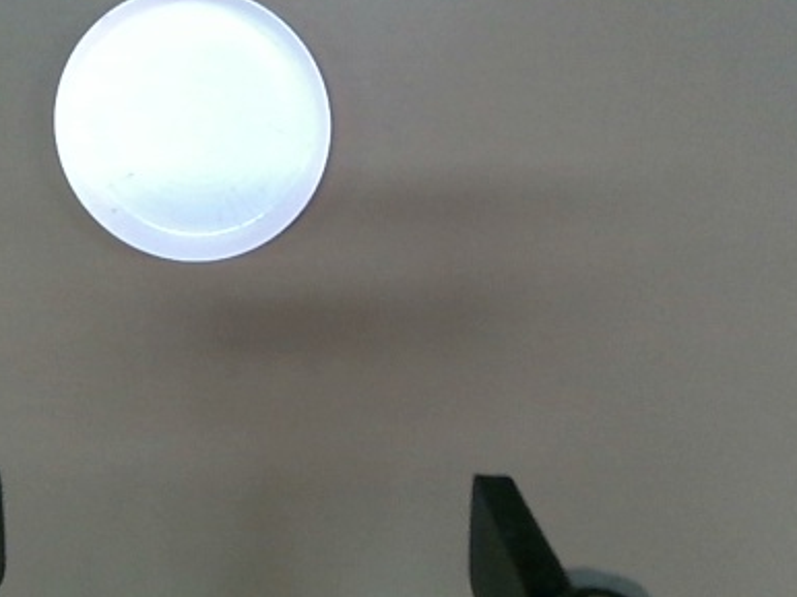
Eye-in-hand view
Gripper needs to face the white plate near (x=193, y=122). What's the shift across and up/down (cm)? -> Shift 5.6 cm to the left and 7.0 cm up.
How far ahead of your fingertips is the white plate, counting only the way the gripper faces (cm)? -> 39.7 cm.
